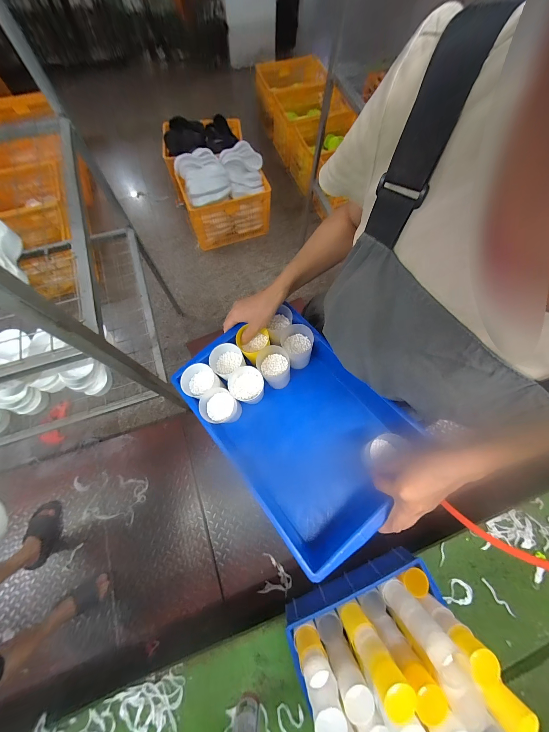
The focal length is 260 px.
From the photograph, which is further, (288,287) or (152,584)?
(152,584)

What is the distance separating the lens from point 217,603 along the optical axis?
1052mm

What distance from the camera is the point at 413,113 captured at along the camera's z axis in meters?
0.192

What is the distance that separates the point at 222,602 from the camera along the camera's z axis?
1.055 metres

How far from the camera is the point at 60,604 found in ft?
3.453

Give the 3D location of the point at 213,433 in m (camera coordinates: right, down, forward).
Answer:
(-0.116, 0.129, 0.489)

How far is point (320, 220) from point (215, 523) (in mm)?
2665

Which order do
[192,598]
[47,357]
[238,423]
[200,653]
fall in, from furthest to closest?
[192,598] > [200,653] > [47,357] > [238,423]

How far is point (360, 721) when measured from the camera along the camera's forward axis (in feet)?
1.647

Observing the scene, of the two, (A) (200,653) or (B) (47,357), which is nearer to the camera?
(B) (47,357)

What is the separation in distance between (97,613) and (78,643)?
0.105 metres

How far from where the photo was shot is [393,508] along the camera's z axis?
0.352 m

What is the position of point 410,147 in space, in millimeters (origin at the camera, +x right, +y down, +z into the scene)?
(106, -171, 200)

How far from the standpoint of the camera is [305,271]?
45.6 cm

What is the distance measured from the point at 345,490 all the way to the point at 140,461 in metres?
1.068

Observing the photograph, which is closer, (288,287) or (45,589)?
(288,287)

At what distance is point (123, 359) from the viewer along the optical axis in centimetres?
68.0

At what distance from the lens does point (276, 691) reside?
26.55 inches

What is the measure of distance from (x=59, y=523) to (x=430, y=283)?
1.644 m

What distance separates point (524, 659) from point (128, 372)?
1371 mm

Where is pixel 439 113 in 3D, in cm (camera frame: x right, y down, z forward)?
(12.0, -18.3, 18.6)

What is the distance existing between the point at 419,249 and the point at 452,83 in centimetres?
10.6

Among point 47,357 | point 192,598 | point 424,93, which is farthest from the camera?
point 192,598
